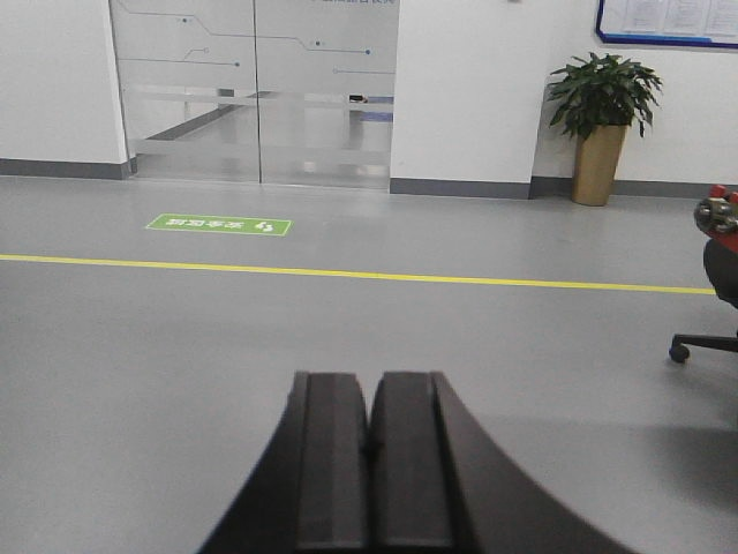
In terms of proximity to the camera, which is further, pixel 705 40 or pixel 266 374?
pixel 705 40

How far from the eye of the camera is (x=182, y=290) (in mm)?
2353

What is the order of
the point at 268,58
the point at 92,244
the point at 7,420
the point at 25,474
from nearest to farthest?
the point at 25,474 < the point at 7,420 < the point at 92,244 < the point at 268,58

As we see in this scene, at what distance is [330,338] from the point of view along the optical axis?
2028 millimetres

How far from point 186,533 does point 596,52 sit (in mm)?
3774

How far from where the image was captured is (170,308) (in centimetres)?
219.6

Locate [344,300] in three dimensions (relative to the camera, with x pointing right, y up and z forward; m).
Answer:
(-0.107, -0.171, 2.319)

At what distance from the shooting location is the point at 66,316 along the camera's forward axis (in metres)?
2.107

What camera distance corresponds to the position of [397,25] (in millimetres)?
3630

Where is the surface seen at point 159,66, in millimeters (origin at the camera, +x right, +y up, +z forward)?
(-1397, 1278, 3794)

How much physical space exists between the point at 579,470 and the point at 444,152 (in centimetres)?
271.2

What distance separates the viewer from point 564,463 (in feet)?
4.848

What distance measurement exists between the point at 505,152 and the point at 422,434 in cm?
391.2

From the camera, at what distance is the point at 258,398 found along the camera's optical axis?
1680 mm

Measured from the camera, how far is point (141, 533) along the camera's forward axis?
4.009ft

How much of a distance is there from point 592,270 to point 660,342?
0.690 metres

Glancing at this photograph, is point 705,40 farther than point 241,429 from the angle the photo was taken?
Yes

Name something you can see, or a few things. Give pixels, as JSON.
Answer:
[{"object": "black chair", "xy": [725, 271]}]
